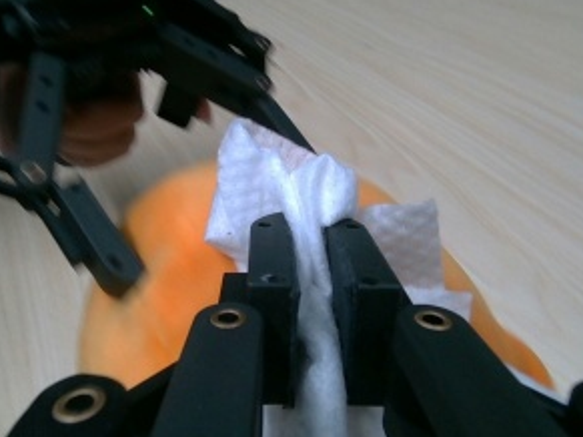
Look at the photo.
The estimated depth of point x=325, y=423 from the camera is 77 millimeters.
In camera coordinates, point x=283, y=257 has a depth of 82 millimeters.
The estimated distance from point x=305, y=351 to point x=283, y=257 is 19 millimeters.
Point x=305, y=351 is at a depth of 83 millimeters.
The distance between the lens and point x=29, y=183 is 120 millimeters.
